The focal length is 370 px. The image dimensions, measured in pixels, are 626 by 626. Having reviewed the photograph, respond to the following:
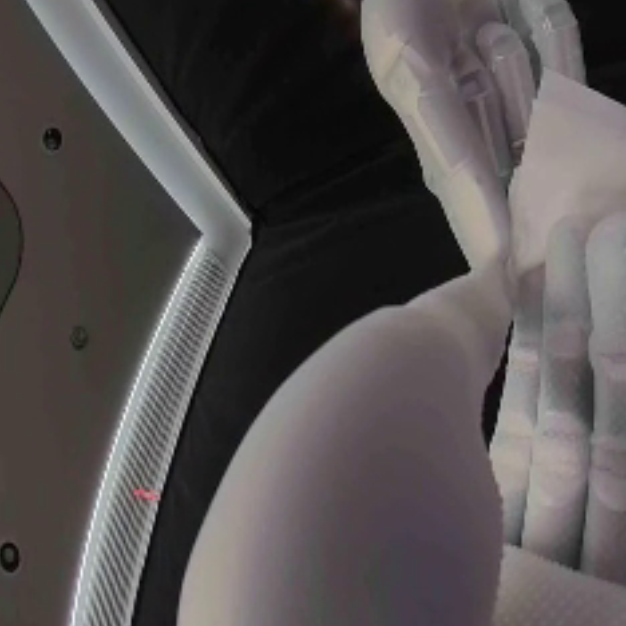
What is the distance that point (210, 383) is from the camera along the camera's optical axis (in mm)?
1523

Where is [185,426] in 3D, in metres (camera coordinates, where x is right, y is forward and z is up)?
(-0.553, 1.521, -0.361)

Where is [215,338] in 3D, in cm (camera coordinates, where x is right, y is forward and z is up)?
(-44.2, 166.3, -8.3)

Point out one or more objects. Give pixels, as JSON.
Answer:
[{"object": "sheet face mask", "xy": [595, 167]}]

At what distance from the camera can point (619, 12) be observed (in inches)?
23.57

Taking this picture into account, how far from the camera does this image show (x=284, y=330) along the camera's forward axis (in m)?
1.283

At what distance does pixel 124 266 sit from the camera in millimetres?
1403

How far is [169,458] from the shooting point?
1449mm

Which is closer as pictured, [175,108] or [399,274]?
[399,274]

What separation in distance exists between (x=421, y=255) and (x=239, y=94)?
911 millimetres

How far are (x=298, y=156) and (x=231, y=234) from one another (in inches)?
19.00

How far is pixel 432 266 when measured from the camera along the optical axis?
919mm

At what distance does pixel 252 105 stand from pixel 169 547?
1342 millimetres

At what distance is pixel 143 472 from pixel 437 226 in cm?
128.8

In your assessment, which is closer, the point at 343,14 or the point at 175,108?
the point at 343,14

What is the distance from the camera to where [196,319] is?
5.281 feet

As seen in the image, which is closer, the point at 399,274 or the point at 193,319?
the point at 399,274

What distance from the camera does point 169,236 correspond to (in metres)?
1.554
